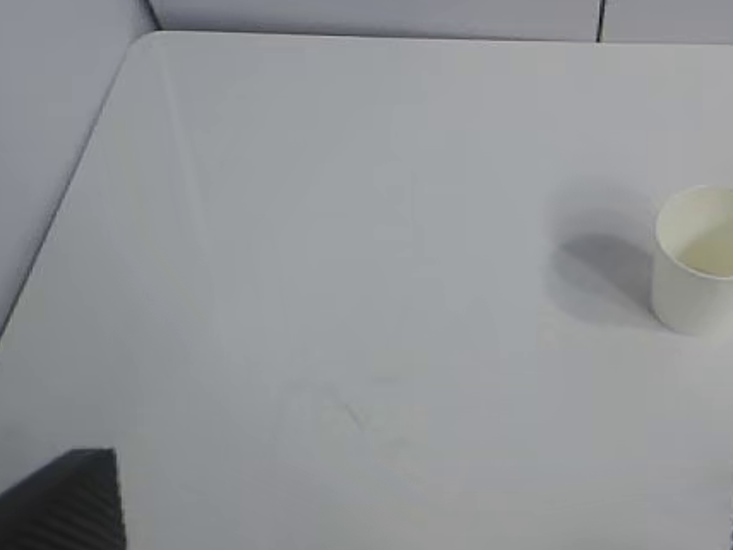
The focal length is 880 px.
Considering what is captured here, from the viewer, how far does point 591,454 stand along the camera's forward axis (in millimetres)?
540

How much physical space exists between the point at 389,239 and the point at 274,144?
0.452ft

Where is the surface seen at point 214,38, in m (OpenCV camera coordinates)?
(-0.133, -0.210, 0.808)

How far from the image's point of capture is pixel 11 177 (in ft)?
2.17

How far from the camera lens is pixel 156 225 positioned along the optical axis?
2.254 feet

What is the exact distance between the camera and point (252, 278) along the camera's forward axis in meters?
0.65

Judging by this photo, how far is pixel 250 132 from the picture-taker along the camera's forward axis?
2.414 feet

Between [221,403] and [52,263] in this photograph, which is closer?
[221,403]

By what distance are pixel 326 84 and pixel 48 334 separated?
0.991ft

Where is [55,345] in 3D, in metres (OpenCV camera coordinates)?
(-0.214, 0.049, 0.632)

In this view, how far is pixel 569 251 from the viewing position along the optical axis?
2.081ft

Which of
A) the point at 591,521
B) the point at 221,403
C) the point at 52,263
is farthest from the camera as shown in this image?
the point at 52,263

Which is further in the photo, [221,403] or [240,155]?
[240,155]

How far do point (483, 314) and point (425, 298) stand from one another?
1.70 inches

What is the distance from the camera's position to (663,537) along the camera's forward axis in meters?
0.51

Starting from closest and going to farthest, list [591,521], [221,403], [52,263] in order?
1. [591,521]
2. [221,403]
3. [52,263]

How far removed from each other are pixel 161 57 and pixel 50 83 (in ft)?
0.40

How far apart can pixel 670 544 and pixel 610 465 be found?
5.8 centimetres

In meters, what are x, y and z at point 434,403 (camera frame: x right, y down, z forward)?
(0.044, 0.084, 0.574)

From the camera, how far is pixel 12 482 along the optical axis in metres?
0.57

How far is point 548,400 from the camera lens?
56.7cm

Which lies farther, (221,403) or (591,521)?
(221,403)

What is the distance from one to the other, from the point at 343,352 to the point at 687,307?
0.23m
